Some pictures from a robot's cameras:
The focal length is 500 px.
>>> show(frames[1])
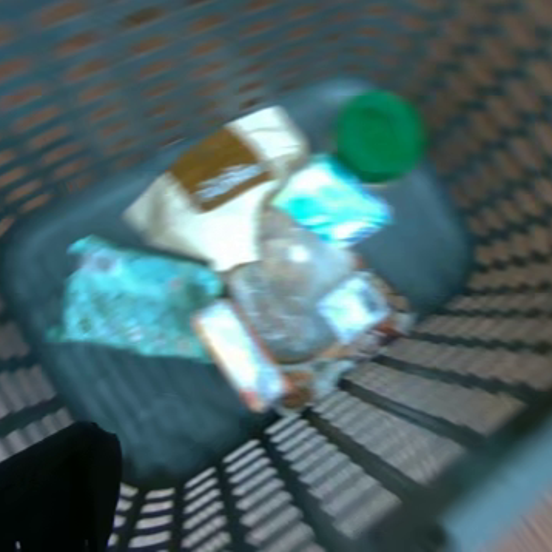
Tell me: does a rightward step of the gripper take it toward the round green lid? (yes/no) yes
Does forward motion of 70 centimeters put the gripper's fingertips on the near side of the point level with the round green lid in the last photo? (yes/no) no
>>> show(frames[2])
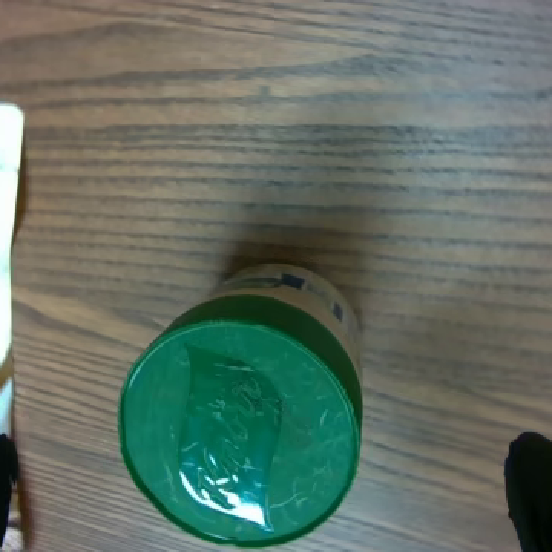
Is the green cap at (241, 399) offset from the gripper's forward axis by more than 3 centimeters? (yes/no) no
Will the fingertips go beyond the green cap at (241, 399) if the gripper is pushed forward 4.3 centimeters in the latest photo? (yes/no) yes
